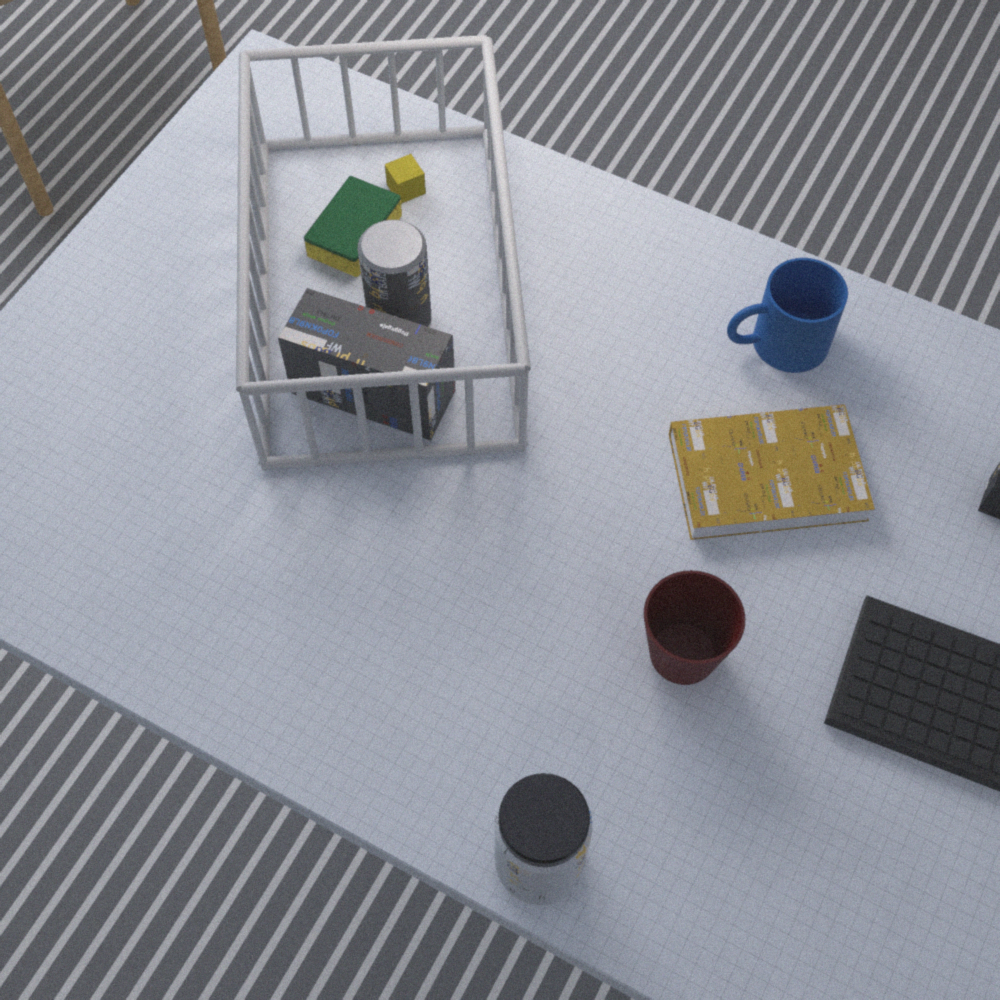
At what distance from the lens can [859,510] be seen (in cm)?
127.7

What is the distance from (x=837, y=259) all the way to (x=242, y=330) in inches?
55.77

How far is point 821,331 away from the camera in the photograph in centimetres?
132.4

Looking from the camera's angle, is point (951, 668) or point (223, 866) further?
point (223, 866)

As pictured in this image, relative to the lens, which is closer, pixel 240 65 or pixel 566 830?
pixel 566 830

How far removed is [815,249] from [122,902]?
5.025 ft

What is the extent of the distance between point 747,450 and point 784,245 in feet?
0.92

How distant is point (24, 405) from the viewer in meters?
1.36

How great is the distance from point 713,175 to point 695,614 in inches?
55.89

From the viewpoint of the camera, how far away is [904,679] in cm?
120.3

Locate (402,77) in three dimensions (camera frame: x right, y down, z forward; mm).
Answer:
(-183, -794, 2572)

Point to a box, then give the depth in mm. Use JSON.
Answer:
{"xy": [367, 348], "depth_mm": 1280}

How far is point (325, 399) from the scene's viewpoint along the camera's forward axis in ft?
4.43

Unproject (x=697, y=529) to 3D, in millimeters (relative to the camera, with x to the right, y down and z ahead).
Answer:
(184, 27, 1275)

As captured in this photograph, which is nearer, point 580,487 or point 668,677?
point 668,677

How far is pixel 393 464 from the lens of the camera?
4.361 feet

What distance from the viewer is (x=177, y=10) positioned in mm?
2658

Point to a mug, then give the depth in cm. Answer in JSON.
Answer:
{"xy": [798, 298], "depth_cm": 139.7}

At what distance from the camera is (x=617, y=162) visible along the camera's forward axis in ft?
8.10
